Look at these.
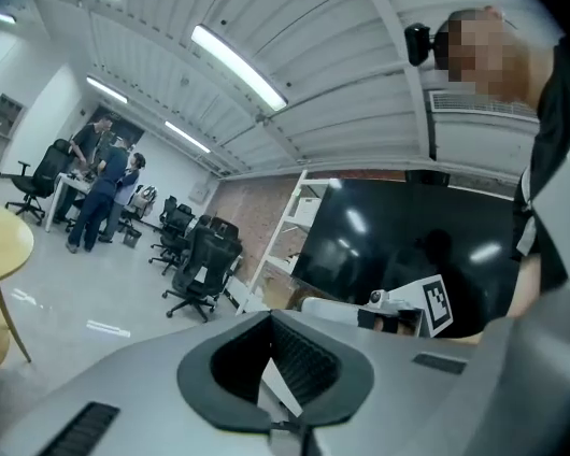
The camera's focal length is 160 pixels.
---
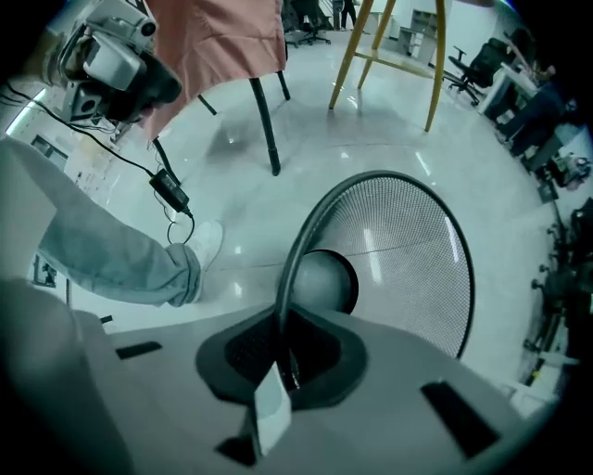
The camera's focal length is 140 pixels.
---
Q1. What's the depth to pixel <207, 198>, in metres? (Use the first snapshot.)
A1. About 4.86 metres.

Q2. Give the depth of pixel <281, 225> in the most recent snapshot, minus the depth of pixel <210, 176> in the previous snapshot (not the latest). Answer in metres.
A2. -4.44 metres.

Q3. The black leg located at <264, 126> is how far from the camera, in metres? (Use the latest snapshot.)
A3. About 0.35 metres.

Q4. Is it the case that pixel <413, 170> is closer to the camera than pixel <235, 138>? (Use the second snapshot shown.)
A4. Yes.

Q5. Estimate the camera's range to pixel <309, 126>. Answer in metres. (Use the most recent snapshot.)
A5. About 0.51 metres.

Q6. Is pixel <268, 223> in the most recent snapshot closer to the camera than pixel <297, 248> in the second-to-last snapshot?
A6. Yes.

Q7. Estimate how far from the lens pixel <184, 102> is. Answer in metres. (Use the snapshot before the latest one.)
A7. About 2.42 metres.

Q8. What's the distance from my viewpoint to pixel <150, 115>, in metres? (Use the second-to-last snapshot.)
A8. About 2.82 metres.

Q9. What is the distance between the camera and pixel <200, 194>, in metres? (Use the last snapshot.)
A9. About 0.49 metres.

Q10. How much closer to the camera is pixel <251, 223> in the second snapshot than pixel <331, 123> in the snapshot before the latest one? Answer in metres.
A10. 1.53 metres.

